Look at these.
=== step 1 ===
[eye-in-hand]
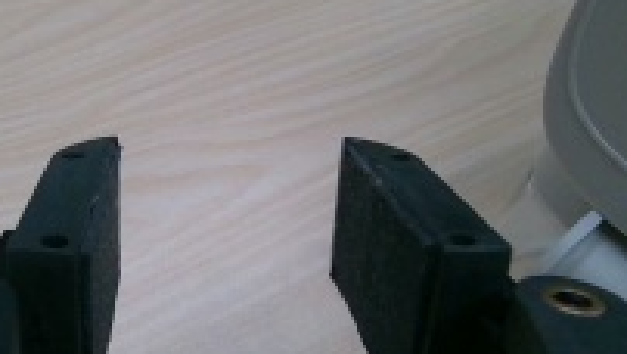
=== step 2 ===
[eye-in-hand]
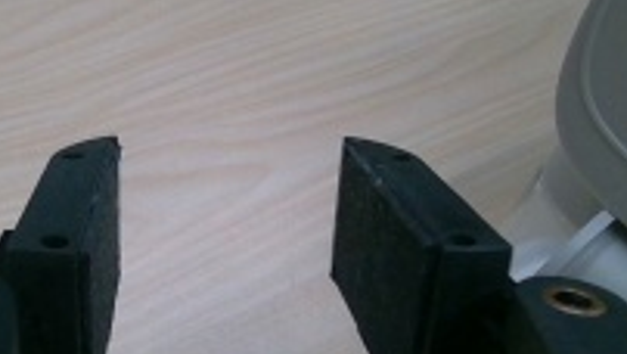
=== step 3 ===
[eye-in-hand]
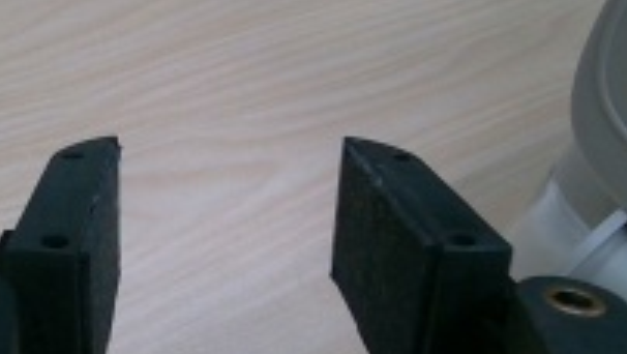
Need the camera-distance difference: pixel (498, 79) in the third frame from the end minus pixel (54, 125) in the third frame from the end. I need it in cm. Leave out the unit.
8.8

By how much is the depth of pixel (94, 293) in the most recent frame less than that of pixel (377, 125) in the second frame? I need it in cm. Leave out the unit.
22.5

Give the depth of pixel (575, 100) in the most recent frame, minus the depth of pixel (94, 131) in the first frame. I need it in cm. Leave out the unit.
-11.1

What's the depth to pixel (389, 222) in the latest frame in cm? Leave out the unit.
9.5

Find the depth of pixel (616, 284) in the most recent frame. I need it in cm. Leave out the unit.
15.8

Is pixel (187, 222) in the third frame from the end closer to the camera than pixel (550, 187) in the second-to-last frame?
No

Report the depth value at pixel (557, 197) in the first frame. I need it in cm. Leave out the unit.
18.7

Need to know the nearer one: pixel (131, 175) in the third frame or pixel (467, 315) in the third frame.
pixel (467, 315) in the third frame

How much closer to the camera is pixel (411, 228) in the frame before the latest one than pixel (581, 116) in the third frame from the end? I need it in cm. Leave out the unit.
6.1

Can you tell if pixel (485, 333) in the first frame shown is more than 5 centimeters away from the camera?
Yes

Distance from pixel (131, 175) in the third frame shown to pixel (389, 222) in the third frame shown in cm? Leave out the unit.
17.5

